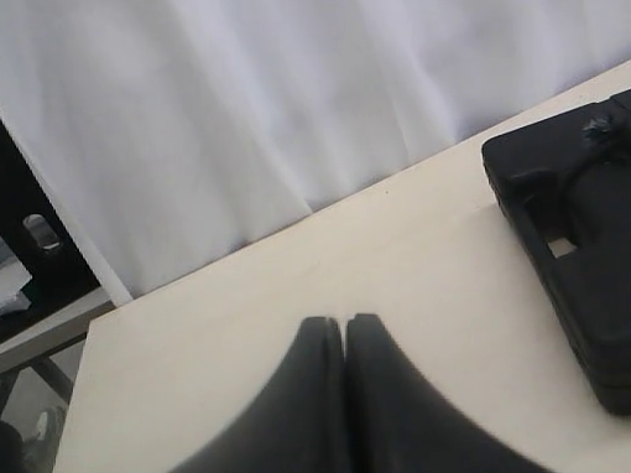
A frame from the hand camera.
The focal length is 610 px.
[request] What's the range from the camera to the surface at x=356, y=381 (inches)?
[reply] 3.7
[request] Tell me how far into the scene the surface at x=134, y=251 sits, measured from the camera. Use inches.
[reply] 27.9
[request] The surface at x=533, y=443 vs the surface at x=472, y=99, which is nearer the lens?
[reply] surface at x=533, y=443
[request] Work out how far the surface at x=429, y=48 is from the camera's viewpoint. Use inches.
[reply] 26.0
